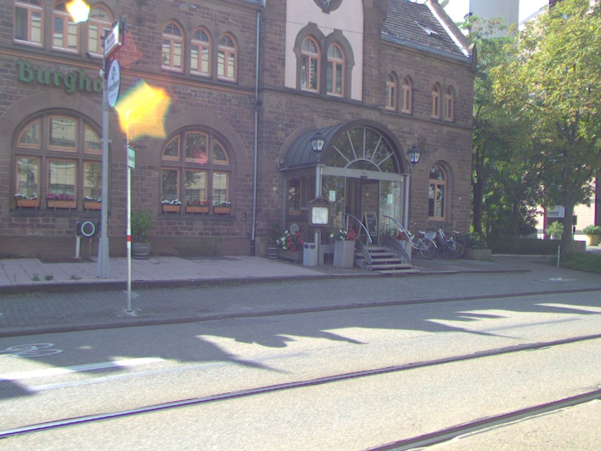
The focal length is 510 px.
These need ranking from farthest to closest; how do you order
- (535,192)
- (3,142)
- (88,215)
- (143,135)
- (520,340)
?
(535,192) → (143,135) → (88,215) → (3,142) → (520,340)

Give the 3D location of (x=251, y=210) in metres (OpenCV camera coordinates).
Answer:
(-1.62, -0.46, 16.51)

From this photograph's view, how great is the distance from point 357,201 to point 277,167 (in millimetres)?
3836

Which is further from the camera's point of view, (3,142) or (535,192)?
(535,192)

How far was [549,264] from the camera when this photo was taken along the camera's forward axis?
21.6 meters

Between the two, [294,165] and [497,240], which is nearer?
[294,165]

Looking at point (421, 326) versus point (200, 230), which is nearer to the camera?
point (421, 326)

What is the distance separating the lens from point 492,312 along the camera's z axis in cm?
993

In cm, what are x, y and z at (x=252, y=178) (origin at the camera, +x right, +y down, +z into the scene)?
(-158, -148, 1644)

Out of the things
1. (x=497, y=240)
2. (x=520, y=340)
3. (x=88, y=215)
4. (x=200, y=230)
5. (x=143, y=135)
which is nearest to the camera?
(x=520, y=340)

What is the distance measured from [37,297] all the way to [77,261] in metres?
3.57

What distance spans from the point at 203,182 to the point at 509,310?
9.56 meters

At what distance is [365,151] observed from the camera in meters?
17.9

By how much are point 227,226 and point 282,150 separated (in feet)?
9.91

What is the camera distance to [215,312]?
8665 millimetres

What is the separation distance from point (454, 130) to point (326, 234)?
8101mm

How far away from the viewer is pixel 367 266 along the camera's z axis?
14706 millimetres

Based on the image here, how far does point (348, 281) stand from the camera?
42.1 ft

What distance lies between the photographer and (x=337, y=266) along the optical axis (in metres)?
14.6

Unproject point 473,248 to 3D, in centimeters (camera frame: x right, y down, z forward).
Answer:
(653, 84, 2017)

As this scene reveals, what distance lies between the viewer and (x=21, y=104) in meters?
12.6

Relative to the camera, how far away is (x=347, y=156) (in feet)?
61.1

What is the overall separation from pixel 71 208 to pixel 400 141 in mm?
12723
